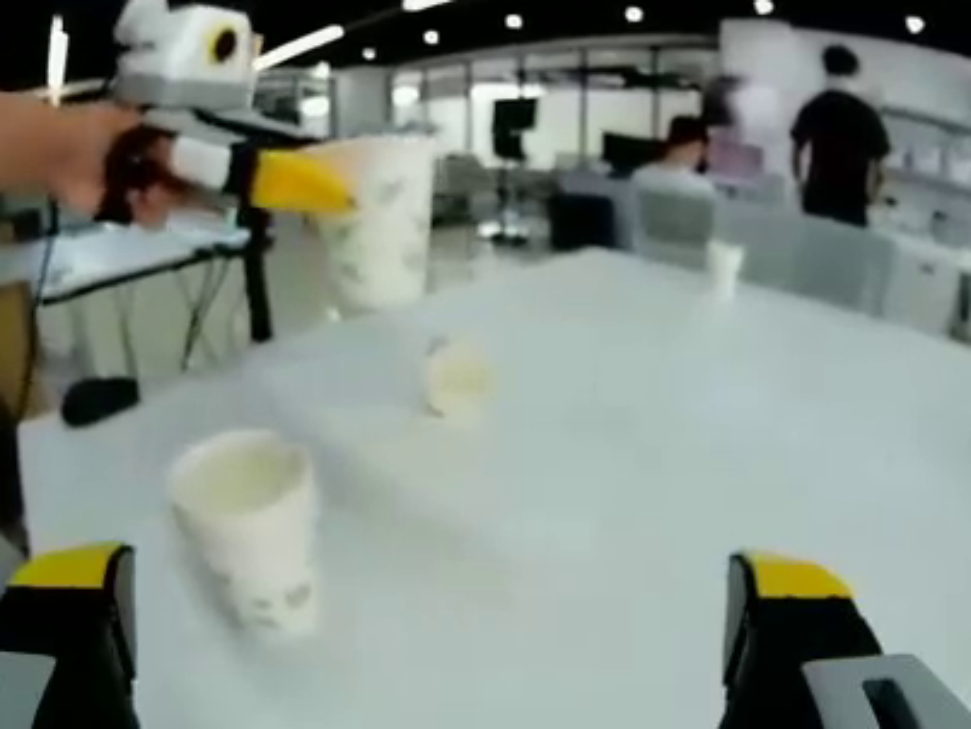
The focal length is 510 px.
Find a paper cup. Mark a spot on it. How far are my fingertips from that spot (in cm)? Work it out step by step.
Where the fingertips would meet: pixel (467, 538), depth ≈ 12.8 cm
Paper cup: pixel (378, 245), depth ≈ 24.1 cm
Ahead = object depth - fingertip depth = 24.1 - 12.8 = 11.3 cm
Right of the fingertips ≈ -3.4 cm
Down from the fingertips ≈ -9.6 cm
Straight-line distance = √(ahead² + right² + down²) = √(11.3² + (-3.4)² + (-9.6)²) = 15.2 cm
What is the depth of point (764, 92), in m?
2.368
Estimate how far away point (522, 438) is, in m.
0.438
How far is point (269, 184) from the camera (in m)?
0.227
